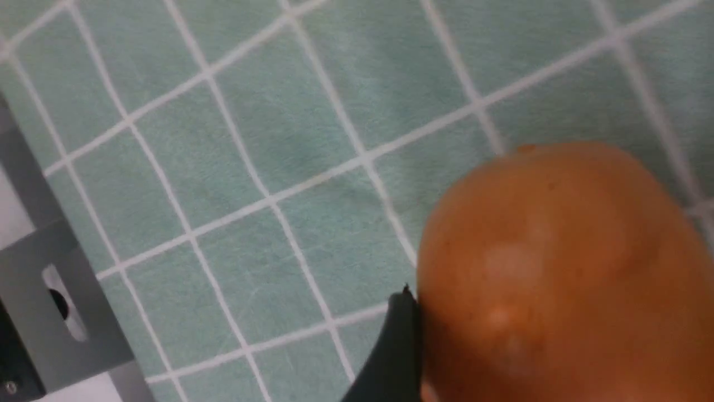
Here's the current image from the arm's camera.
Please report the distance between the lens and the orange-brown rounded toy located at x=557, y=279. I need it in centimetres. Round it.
It's about 9 cm away.
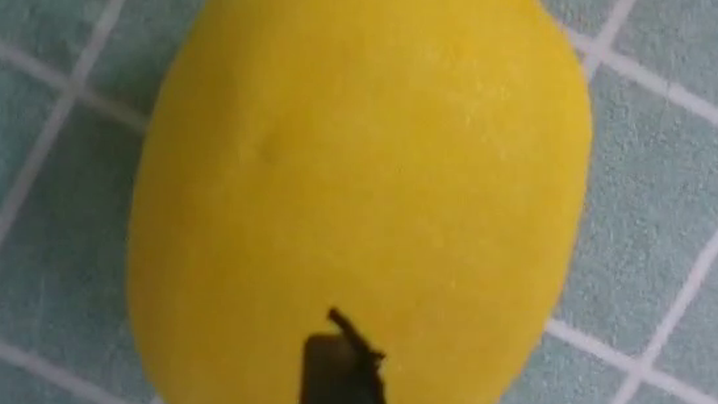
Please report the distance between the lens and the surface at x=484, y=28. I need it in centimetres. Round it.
It's about 16 cm away.
